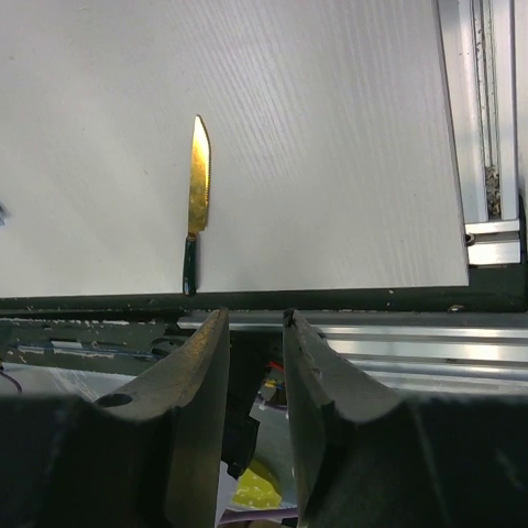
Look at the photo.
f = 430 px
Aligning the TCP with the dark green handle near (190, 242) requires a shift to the left.
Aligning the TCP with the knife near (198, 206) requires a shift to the left.
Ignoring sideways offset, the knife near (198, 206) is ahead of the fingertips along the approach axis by 18.5 cm.
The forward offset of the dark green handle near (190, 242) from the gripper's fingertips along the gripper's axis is 18.1 cm.
